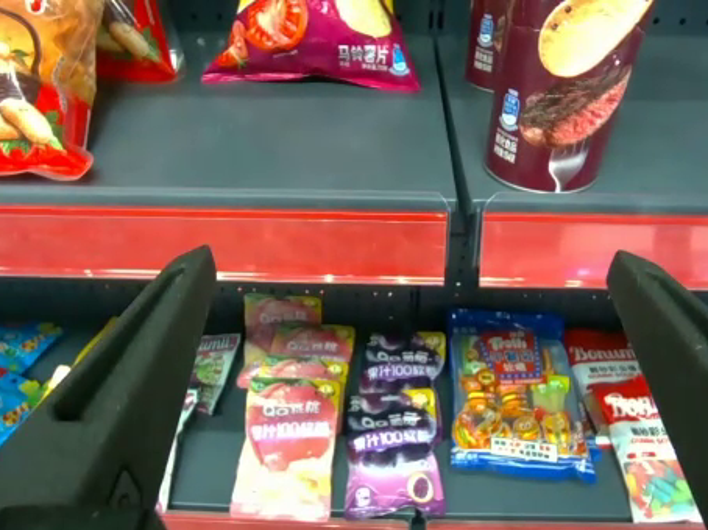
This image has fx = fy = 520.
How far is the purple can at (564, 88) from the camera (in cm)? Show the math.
Actual size ≈ 6.5 cm
Edge pixels: (494, 72), (620, 102)
Size in the image = √((620 - 494)² + (102 - 72)²) = 130 px
Depth = focal length · actual size / size in the image = 520 · 6.5 / 130 = 26.0 cm
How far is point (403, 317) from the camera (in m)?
0.723
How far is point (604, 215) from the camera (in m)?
0.272
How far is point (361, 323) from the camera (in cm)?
71.7
